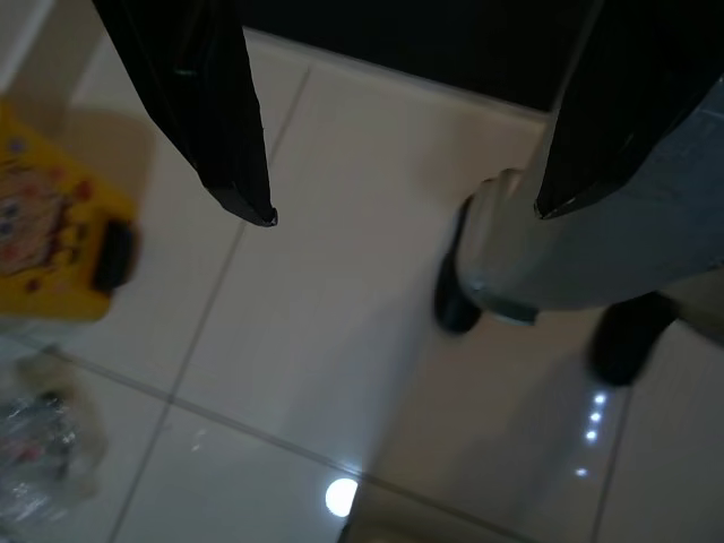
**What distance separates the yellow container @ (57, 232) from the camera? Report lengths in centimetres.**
49.4 cm

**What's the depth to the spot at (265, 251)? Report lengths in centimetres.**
63.1 cm

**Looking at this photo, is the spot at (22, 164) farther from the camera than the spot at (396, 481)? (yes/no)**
no

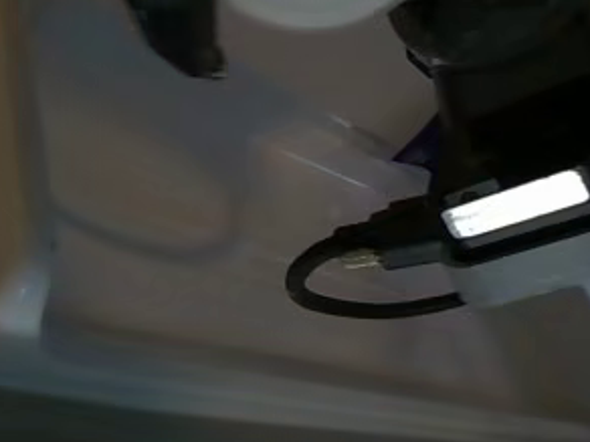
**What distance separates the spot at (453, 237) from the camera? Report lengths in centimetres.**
18.9 cm

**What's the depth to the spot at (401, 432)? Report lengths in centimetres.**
35.6 cm

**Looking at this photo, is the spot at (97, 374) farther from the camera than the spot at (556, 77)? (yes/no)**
yes

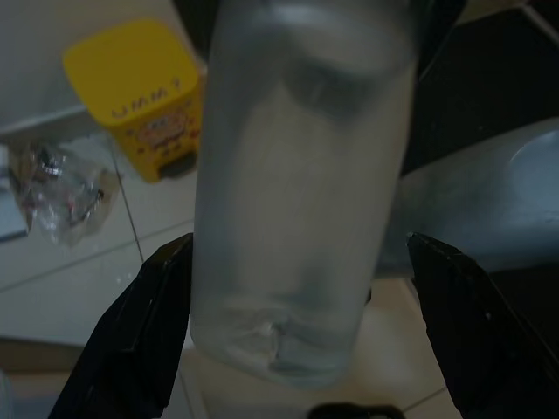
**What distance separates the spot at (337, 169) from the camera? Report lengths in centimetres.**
8.1 cm

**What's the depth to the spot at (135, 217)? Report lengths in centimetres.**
85.2 cm

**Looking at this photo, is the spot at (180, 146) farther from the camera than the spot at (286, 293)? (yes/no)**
yes

